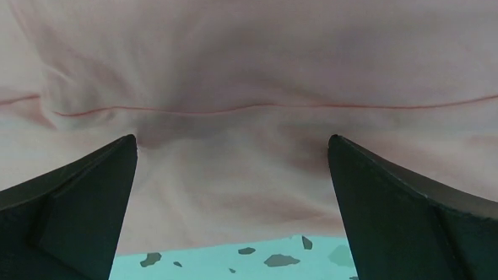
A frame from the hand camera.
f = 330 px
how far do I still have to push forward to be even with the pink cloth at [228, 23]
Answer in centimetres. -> 2.8
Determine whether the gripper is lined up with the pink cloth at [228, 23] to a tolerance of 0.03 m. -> no
